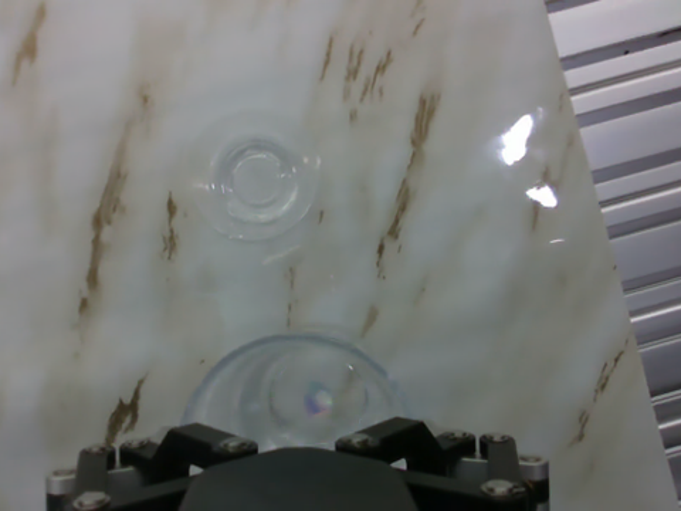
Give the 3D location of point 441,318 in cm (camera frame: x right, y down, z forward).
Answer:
(7.0, 4.4, 44.7)

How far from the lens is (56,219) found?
0.421 m

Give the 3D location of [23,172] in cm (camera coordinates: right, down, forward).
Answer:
(-21.0, -5.5, 41.7)

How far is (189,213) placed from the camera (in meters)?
0.427

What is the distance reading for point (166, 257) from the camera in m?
0.429

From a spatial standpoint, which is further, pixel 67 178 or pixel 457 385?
pixel 457 385

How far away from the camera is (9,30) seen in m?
0.409

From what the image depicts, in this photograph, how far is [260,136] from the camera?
42.6 centimetres

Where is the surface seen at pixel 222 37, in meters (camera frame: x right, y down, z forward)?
(-0.078, -0.144, 0.419)

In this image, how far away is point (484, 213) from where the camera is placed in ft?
1.455

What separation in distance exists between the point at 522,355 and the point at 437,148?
0.155m

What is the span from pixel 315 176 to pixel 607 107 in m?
0.204

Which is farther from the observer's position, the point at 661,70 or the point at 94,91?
the point at 661,70

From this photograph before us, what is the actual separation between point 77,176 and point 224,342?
0.149m

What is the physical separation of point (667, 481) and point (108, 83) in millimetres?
476

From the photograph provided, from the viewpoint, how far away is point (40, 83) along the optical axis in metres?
0.413

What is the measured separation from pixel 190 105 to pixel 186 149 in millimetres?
29

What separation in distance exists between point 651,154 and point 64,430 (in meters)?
0.444

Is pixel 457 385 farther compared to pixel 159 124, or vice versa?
pixel 457 385

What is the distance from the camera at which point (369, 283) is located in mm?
441

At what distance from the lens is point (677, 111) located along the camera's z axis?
0.450m
